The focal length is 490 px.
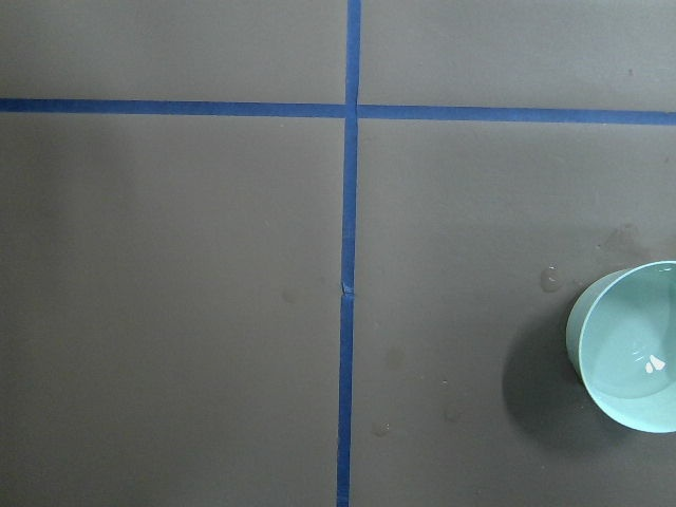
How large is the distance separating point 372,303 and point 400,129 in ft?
0.427

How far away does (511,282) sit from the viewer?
369 millimetres

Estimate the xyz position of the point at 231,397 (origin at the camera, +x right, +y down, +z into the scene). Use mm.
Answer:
(-81, 107, 373)

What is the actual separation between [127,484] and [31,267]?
0.180 meters

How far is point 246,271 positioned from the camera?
36.6 cm

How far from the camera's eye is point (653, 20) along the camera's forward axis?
353mm

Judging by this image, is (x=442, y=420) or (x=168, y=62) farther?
(x=442, y=420)

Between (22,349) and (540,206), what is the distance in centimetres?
40.1

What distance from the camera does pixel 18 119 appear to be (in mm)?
355

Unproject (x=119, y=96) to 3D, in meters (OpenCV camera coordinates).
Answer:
(-0.158, -0.115, 0.354)

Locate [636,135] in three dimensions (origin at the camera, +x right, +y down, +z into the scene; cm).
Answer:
(21.9, -8.9, 36.0)

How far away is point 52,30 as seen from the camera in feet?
1.148

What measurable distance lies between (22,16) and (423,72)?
29.0 cm

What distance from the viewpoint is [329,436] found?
0.377 m

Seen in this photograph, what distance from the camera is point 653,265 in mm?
328

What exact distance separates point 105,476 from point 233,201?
23.4 centimetres

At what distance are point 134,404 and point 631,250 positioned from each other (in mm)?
392

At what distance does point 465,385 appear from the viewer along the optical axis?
0.375 meters

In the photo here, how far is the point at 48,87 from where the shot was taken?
35.3cm
